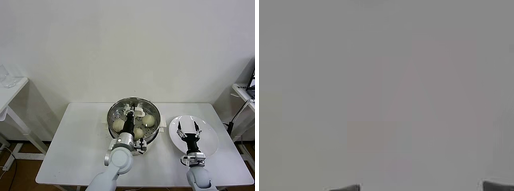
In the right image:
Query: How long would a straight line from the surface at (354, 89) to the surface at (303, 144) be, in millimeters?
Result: About 116 mm
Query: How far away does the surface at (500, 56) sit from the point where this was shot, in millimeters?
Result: About 551 mm
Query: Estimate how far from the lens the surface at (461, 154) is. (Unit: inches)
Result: About 21.1 in
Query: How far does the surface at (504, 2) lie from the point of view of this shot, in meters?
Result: About 0.558 m
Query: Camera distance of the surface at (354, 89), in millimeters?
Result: About 534 mm
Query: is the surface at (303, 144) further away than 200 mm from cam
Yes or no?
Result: Yes
